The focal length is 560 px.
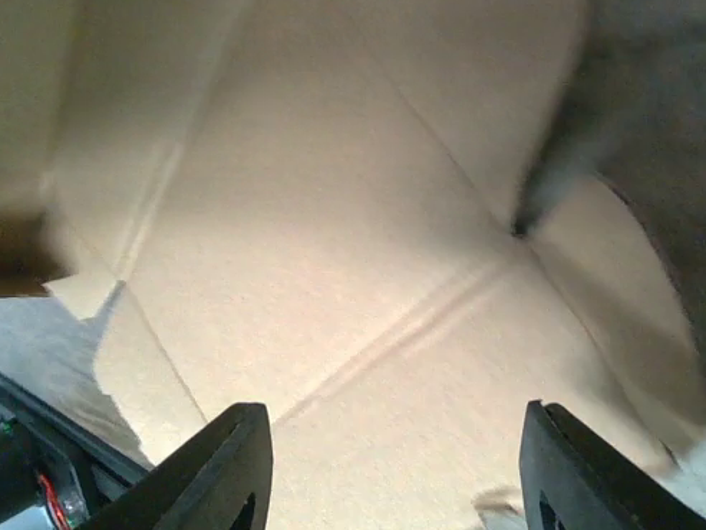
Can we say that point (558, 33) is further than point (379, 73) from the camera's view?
No

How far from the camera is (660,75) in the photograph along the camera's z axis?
0.085m

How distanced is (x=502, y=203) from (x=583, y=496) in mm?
61

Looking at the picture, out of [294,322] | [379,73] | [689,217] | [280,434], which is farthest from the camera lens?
[280,434]

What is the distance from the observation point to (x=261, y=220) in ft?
0.560

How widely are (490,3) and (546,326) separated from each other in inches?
2.55

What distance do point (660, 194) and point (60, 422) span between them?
433 mm

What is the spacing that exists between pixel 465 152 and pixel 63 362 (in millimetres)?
336

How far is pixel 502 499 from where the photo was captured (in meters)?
0.139

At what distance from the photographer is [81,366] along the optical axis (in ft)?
1.127

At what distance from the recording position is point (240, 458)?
0.262 ft

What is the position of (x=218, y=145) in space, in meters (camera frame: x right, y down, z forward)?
(-0.041, -0.037, 0.174)

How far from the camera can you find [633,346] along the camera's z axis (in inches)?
4.03

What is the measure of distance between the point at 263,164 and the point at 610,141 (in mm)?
98

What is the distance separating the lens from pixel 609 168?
95mm

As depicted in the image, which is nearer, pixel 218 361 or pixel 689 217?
pixel 689 217

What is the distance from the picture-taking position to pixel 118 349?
0.947 ft

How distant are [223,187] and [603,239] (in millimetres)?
119

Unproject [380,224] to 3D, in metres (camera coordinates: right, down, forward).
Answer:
(0.007, -0.010, 0.137)

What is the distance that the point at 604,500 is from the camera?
6.1 cm

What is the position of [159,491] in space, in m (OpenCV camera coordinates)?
(-0.021, 0.025, 0.065)

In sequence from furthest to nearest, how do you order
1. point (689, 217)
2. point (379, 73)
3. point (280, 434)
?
1. point (280, 434)
2. point (379, 73)
3. point (689, 217)

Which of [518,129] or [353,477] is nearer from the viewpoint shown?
[518,129]
